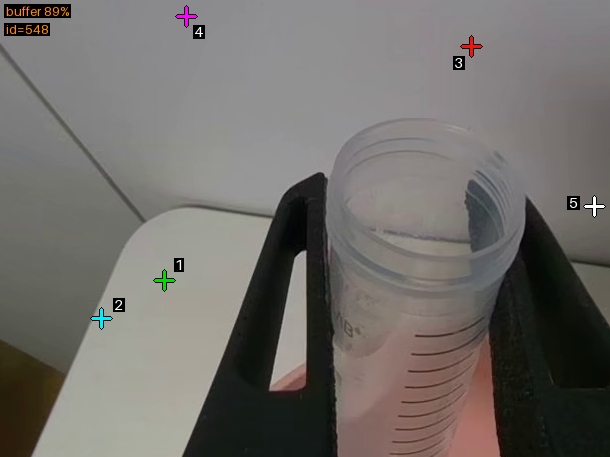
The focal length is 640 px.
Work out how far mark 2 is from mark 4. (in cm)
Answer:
Around 16.2 cm.
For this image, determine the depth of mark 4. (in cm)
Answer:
That's 19.5 cm.
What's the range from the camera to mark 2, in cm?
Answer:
It's 30.2 cm away.
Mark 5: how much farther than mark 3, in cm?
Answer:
by 5.3 cm
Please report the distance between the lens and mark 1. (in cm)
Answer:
Looks like 30.3 cm.
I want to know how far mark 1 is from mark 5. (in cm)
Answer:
Approximately 19.1 cm.
